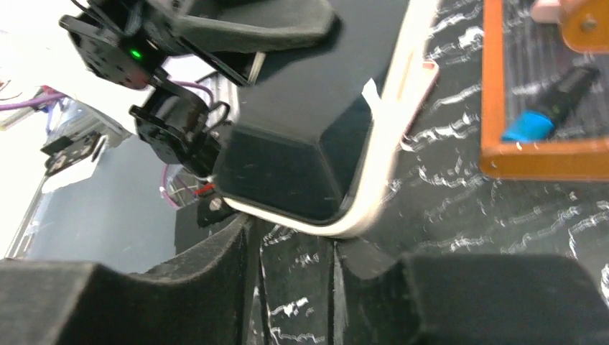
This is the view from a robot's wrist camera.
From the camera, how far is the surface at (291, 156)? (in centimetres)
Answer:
About 10.7 centimetres.
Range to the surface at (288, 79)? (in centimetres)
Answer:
About 12.3 centimetres.
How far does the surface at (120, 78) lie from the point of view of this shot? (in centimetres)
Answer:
About 28.2 centimetres.
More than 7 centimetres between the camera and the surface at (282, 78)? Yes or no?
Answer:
Yes.
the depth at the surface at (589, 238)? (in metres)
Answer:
About 0.238 metres.
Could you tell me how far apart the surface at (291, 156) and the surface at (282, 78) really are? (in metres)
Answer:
About 0.037 metres.
